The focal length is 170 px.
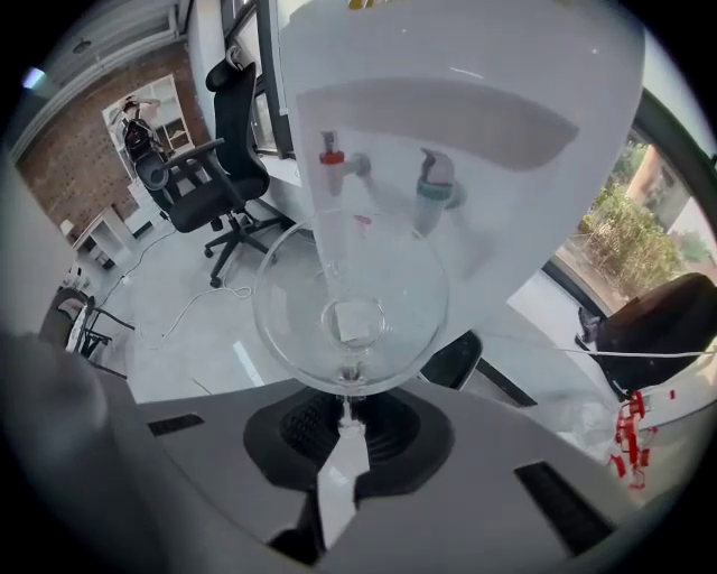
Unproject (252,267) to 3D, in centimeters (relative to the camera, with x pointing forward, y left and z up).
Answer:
(95.4, 66.7, 10.6)

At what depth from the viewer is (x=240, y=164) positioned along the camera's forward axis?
61.1 cm

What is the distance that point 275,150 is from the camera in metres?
1.24

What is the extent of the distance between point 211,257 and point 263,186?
72.9cm

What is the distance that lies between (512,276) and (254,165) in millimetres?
1001

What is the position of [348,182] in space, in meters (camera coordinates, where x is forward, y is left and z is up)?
(0.191, 0.013, 0.126)

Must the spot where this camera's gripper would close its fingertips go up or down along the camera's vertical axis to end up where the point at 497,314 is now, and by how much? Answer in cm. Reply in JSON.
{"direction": "down", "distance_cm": 3.4}

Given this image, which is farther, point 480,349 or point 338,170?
point 480,349

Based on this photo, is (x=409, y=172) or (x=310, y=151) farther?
(x=310, y=151)

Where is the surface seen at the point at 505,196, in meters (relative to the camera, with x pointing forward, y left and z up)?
(0.083, -0.096, 0.058)

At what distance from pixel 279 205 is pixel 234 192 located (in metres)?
0.52

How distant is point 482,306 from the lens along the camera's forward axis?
145mm

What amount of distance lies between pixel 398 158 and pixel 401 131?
0.080 ft

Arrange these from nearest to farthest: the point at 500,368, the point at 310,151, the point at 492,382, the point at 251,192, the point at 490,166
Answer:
1. the point at 490,166
2. the point at 310,151
3. the point at 500,368
4. the point at 492,382
5. the point at 251,192

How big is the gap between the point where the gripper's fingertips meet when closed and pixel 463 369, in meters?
0.58

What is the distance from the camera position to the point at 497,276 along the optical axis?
0.12 meters

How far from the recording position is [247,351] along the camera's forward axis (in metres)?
0.66

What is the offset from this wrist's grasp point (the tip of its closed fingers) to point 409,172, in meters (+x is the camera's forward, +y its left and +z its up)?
(0.026, -0.052, 0.153)

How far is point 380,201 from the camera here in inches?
7.04

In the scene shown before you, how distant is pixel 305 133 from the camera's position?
15.5cm

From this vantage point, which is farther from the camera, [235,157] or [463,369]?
[235,157]

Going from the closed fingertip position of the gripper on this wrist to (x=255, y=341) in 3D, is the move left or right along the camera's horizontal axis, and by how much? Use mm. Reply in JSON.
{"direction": "left", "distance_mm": 472}

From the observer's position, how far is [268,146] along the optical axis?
1.30 m

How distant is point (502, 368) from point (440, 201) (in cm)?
70.9

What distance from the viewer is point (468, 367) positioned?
0.49m

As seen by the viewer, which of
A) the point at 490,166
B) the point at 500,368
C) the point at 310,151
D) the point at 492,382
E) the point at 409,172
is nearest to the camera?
the point at 490,166

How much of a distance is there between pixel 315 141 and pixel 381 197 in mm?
106
